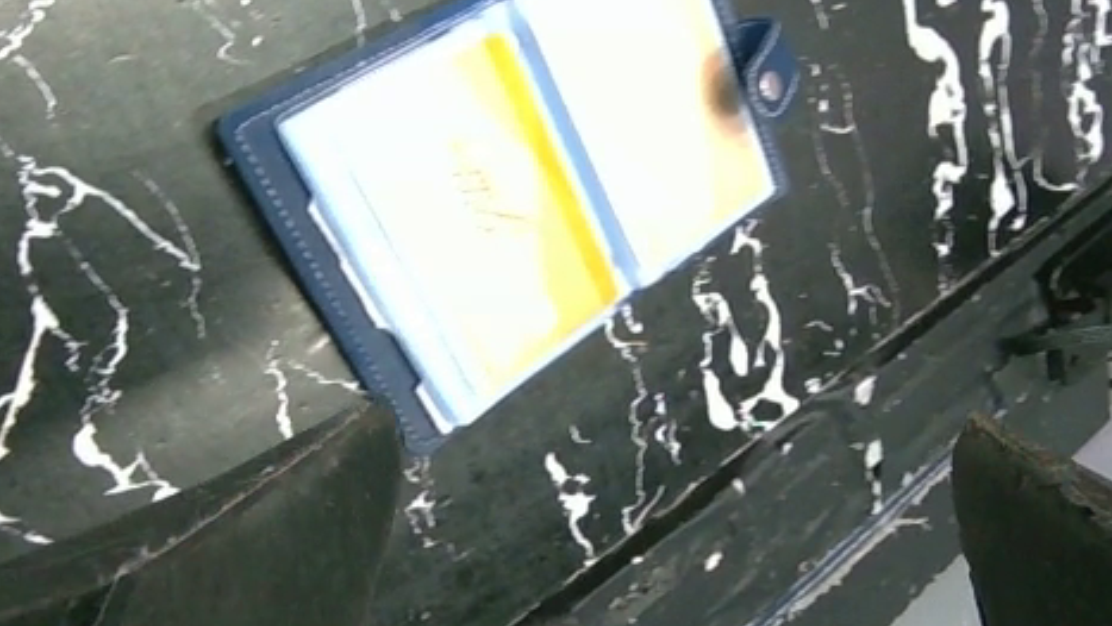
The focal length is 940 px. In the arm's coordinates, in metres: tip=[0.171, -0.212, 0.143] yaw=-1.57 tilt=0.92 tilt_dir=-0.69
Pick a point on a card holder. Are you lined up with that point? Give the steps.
Card holder: at (475, 182)
Where the gripper would land if it went straight down: (383, 301)
Offset right in the picture ≈ 0.027 m
Offset up in the picture ≈ 0.029 m
Picture right, in the arm's axes = (cos(yaw), sin(yaw)) = (cos(-1.57), sin(-1.57)) = (0.001, -1.000)
Picture up, in the arm's axes = (-sin(yaw), cos(yaw)) = (1.000, 0.001)
Move = offset right · picture right + offset up · picture up = 0.027 · (0.001, -1.000) + 0.029 · (1.000, 0.001) = (0.029, -0.027) m
Target = tip + move = (0.171, -0.212) + (0.029, -0.027) = (0.200, -0.239) m
Distance to move = √(0.029² + (-0.027)²) = 0.040 m
Lined up (within 0.02 m)? 0.040 ≥ 0.02, so no
